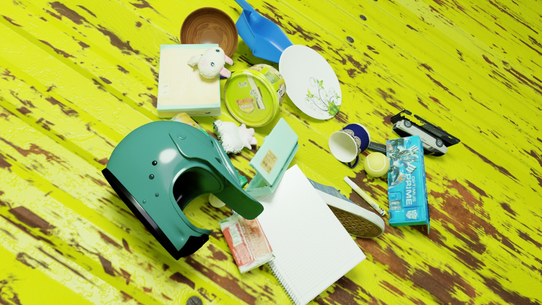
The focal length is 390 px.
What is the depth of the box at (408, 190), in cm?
103.0
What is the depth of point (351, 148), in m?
0.98
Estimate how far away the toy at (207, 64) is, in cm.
89.8
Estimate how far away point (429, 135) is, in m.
1.11
